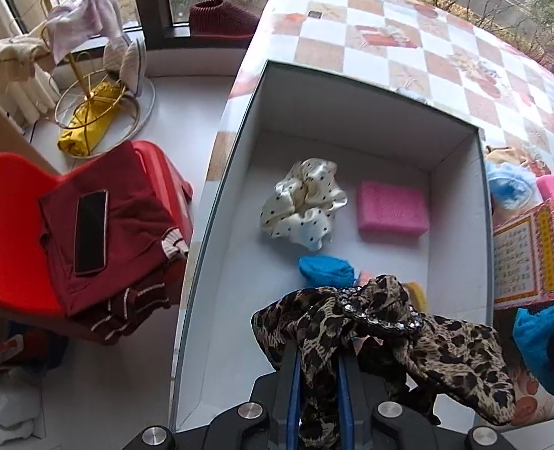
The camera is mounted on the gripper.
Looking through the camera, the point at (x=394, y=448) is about 0.06 meters away.
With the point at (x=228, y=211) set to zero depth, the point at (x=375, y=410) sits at -0.17 meters.
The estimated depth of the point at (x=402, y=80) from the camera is 0.38 meters.
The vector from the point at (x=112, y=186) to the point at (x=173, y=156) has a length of 0.43 meters.
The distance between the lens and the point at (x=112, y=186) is 0.55 meters.
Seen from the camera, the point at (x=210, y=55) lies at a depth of 0.96 meters.
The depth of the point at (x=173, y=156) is 0.95 meters.
